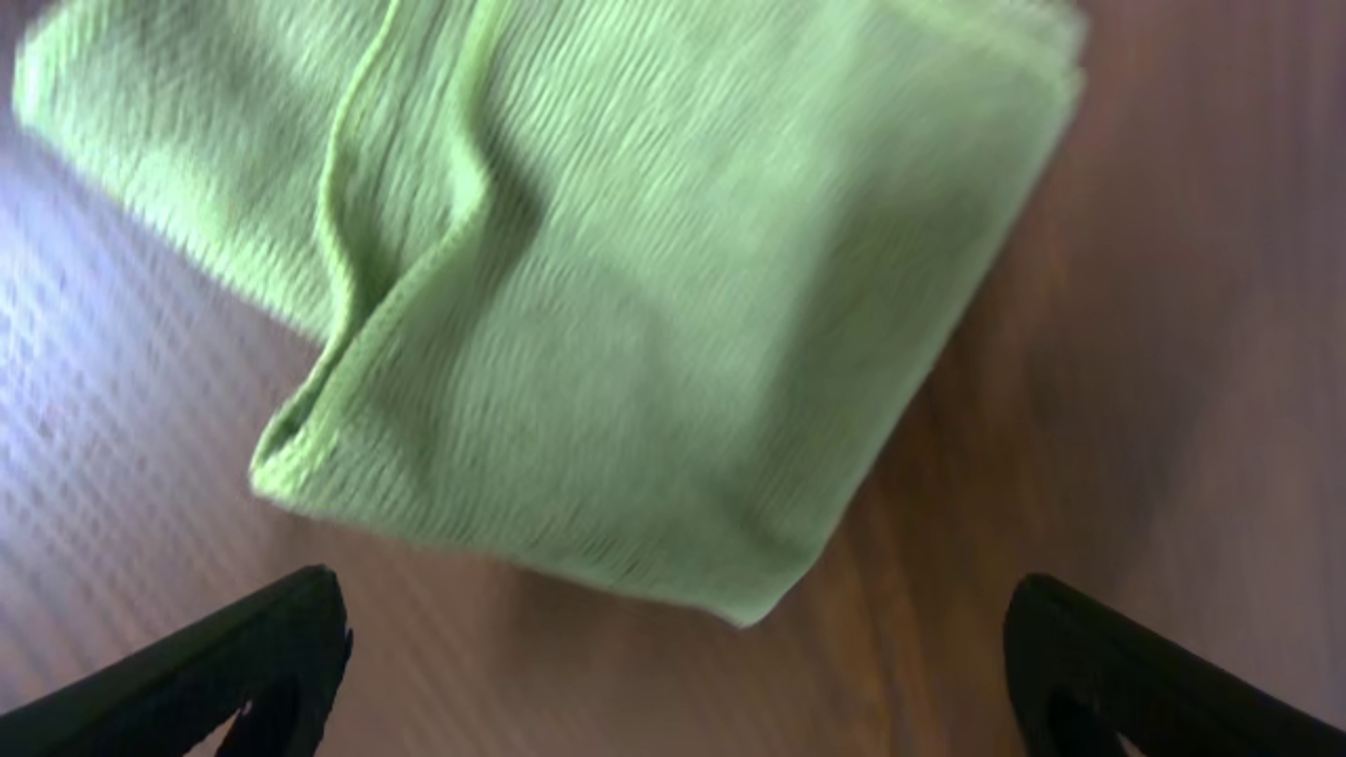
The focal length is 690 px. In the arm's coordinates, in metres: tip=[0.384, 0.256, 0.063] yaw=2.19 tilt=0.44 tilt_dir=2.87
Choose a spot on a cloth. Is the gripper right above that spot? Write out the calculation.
Cloth: pixel (629, 295)
Going straight down, the gripper lands at: (565, 479)
Offset right in the image ≈ 0.012 m
Offset up in the image ≈ 0.043 m
Image right, in the arm's axes = (cos(yaw), sin(yaw)) = (cos(2.19), sin(2.19)) = (-0.580, 0.814)
Image up, in the arm's axes = (-sin(yaw), cos(yaw)) = (-0.814, -0.580)
Move = offset right × image right + offset up × image up = 0.012 × (-0.580, 0.814) + 0.043 × (-0.814, -0.580) = (-0.042, -0.015) m
Goal = tip + move = (0.384, 0.256) + (-0.042, -0.015) = (0.342, 0.241) m
Distance to move = √((-0.042)² + (-0.015)²) = 0.045 m
Lined up (within 0.02 m)? 0.045 ≥ 0.02, so no
